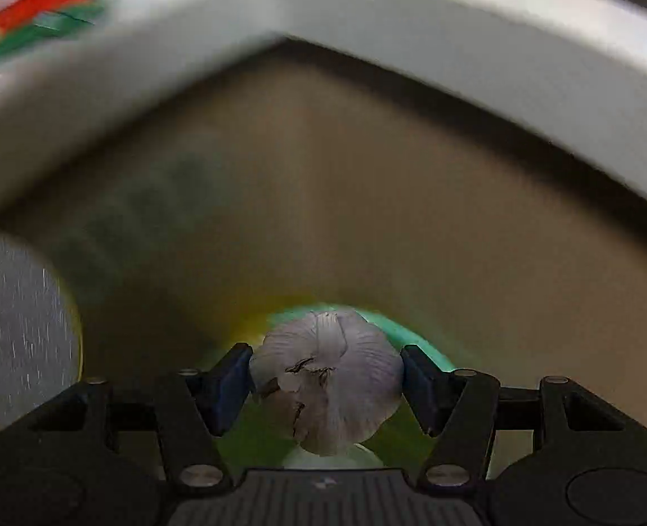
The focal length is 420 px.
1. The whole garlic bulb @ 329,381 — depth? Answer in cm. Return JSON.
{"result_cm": 11.9}
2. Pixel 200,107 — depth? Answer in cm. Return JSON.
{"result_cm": 28.7}
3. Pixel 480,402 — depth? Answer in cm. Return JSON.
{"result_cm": 7.9}
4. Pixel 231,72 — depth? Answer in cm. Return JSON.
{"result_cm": 28.6}
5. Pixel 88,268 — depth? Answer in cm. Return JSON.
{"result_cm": 29.9}
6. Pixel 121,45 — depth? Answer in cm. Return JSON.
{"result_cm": 20.6}
